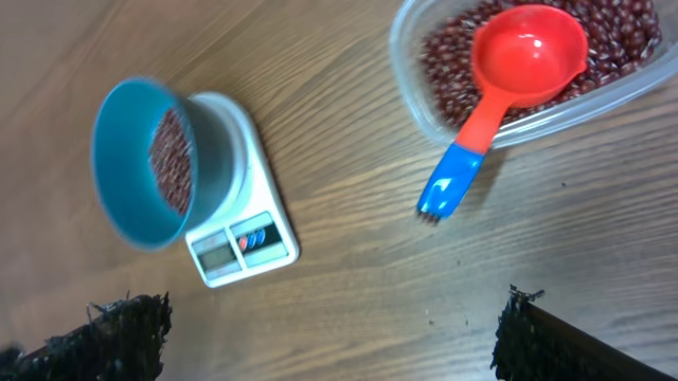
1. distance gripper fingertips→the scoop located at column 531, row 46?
0.230 m
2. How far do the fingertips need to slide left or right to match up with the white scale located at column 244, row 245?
left 0.107 m
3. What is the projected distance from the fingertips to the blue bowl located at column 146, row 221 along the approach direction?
0.259 m
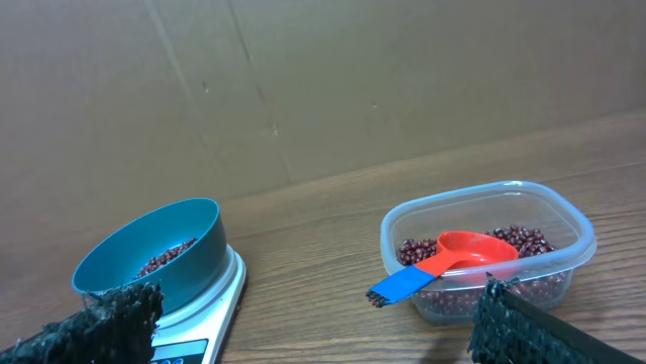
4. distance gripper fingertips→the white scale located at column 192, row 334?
0.299 m
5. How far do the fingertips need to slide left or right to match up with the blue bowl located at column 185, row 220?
left 0.189 m
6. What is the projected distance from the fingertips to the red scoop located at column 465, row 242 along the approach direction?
0.184 m
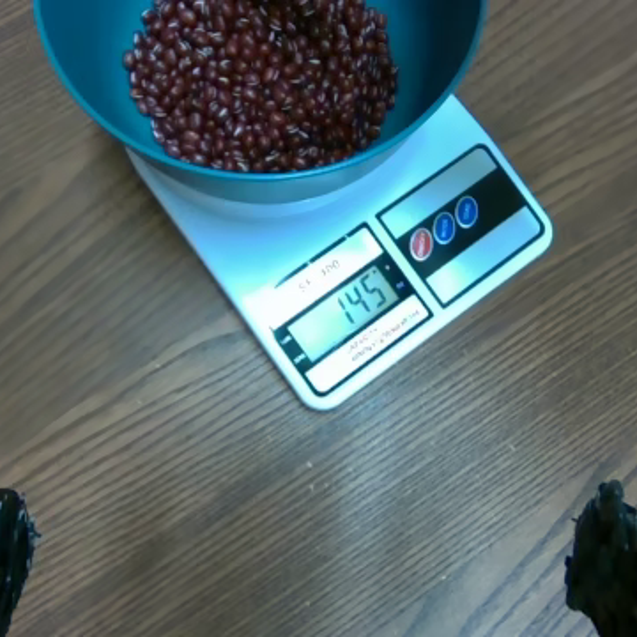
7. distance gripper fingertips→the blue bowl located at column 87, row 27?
0.227 m
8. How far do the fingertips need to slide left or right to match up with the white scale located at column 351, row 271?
right 0.018 m
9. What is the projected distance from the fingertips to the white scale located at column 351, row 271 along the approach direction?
0.185 m
